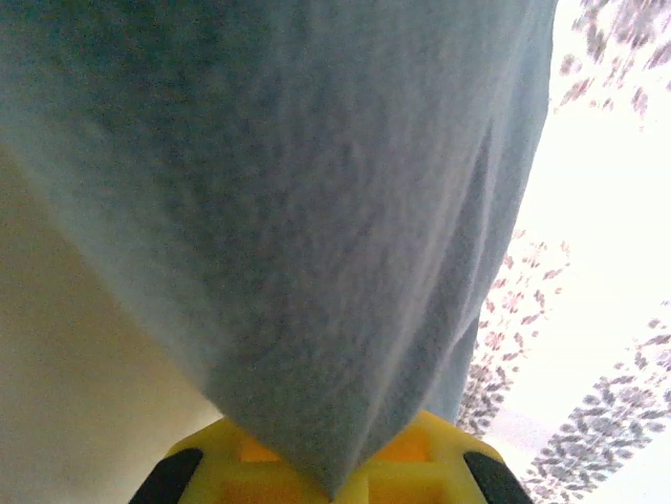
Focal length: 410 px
From the camera's viewpoint, the closer of the spot at pixel 537,281 and the spot at pixel 277,224 is the spot at pixel 277,224.
From the lens, the spot at pixel 278,265 is about 2.4 inches away.
For the spot at pixel 555,47 versus the spot at pixel 604,282, closer to the camera is the spot at pixel 555,47.
In the depth comparison of the spot at pixel 599,149 and the spot at pixel 591,329, the closer one is the spot at pixel 599,149.
In the real scene, the spot at pixel 537,281 and the spot at pixel 278,265 are separated by 14.2 inches, point to point.
The segment joining the spot at pixel 591,329 and the spot at pixel 277,224 has a length of 15.6 inches.
The estimated distance from the spot at pixel 555,47 to the spot at pixel 604,282 is 7.5 inches.
